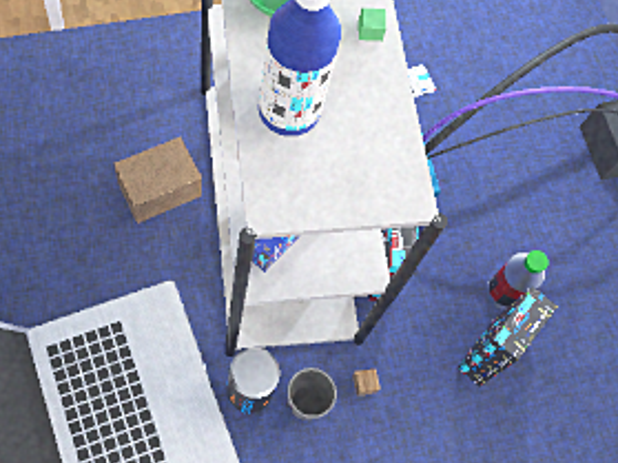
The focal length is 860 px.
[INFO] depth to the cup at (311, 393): 1.3 meters
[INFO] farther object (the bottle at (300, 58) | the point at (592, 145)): the point at (592, 145)
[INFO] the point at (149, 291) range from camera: 1.3 meters
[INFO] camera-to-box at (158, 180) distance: 1.3 meters
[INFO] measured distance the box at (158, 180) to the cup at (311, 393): 0.4 meters
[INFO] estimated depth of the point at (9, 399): 1.1 meters
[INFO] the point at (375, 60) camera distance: 0.9 meters
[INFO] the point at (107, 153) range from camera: 1.4 meters
